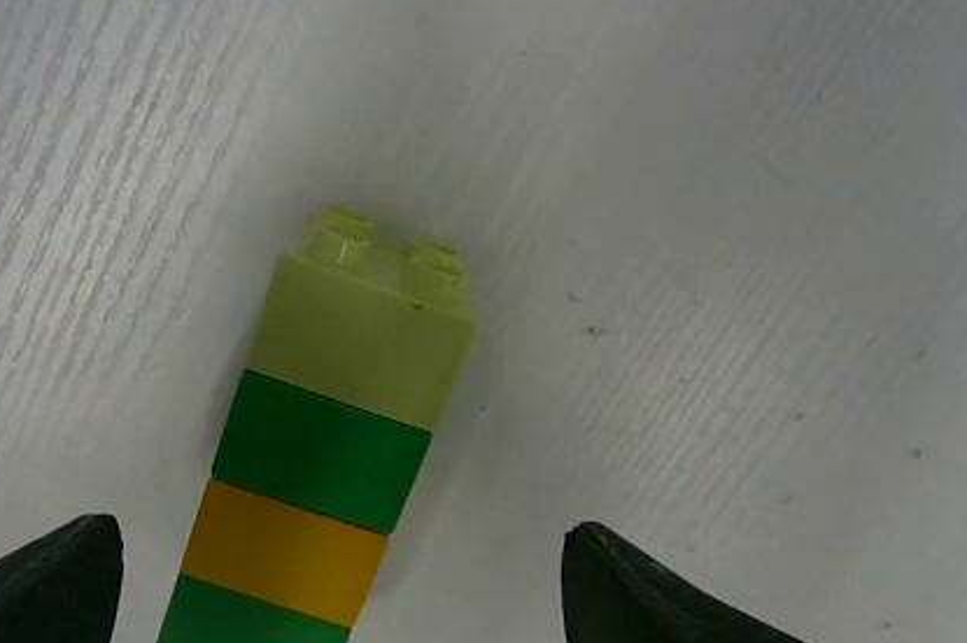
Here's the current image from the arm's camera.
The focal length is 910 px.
Panning which way, left or right, would carry the dark green brick @ column 297, row 446 out of view before it ever reaches the centre?
A) right B) left
Answer: A)
Scanning the photo from top to bottom, which of the dark green brick @ column 297, row 446 or the lime green lego @ column 369, row 318 would you reach first?
A) the lime green lego B) the dark green brick
Answer: A)
